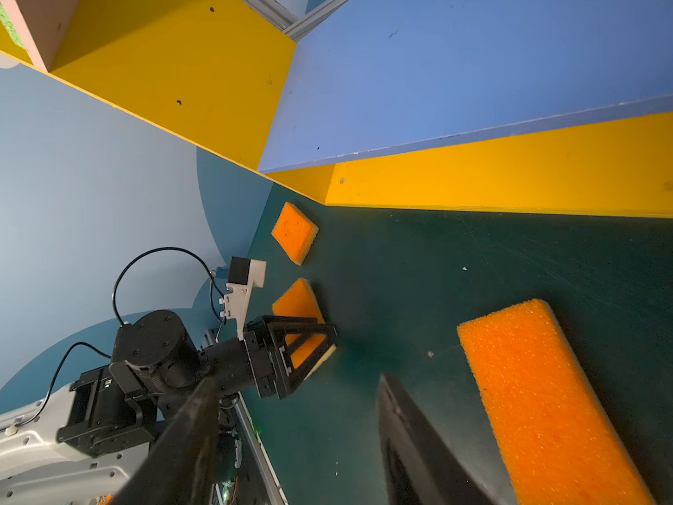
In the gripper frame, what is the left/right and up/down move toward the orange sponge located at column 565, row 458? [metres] 0.176 to the right / 0.132 down
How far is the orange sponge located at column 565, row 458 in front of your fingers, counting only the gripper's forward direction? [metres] 0.047
